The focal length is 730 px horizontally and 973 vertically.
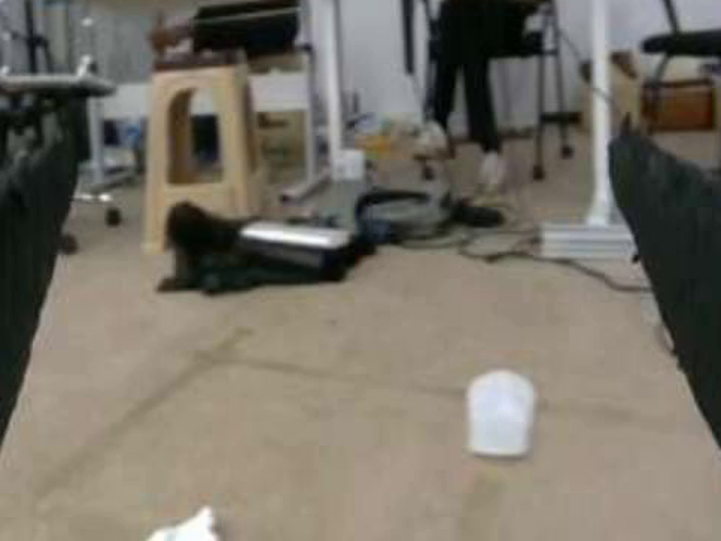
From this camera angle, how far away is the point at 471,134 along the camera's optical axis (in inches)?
113.62

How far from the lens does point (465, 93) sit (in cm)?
286.0

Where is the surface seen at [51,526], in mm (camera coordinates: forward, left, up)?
(994, 428, -265)

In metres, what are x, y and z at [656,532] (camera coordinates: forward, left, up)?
(0.958, -0.357, -0.237)

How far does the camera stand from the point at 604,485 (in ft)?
3.474

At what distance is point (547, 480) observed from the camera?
1.069m

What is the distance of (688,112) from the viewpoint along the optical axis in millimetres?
3841

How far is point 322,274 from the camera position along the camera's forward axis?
193.7cm

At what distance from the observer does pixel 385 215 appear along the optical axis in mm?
2198

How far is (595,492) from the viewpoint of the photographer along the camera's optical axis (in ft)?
3.403

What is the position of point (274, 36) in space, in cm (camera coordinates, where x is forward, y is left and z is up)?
(356.0, 43.1, 88.2)

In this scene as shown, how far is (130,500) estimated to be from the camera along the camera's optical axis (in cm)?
104.7
